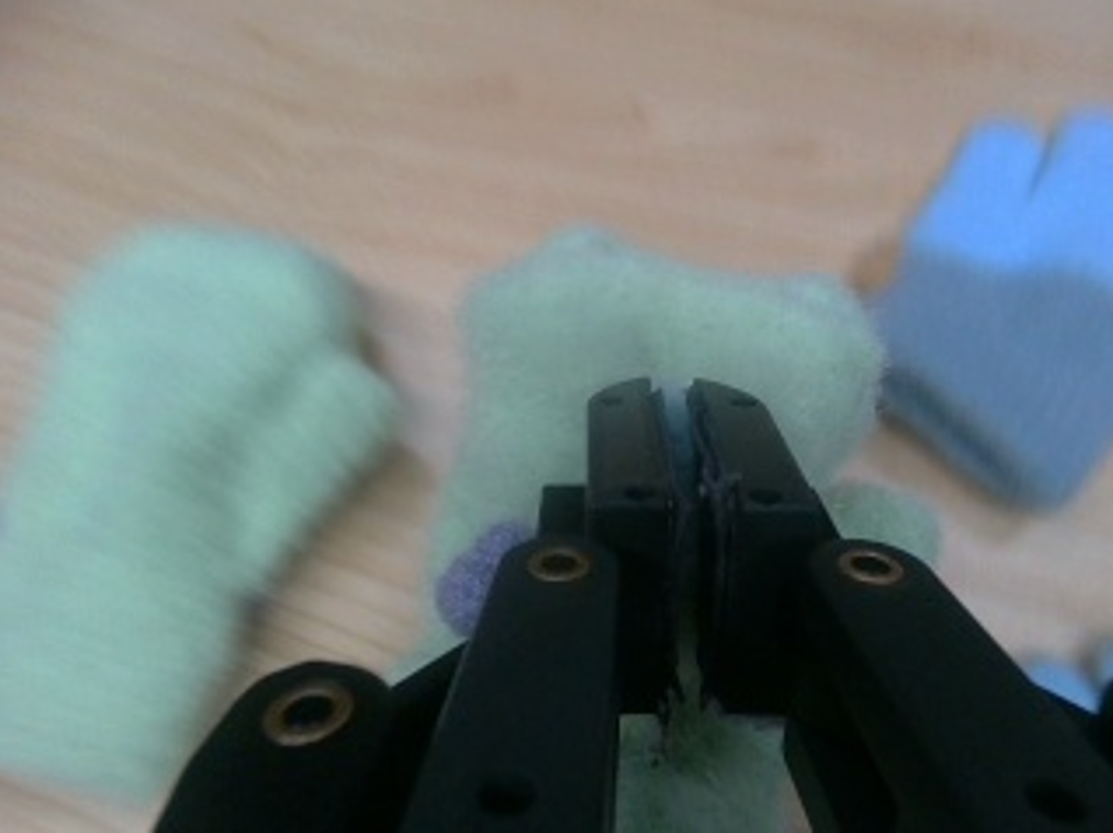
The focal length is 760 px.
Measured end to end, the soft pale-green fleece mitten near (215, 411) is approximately 4.3 in.
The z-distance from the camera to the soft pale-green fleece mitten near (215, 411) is 5.8 in.
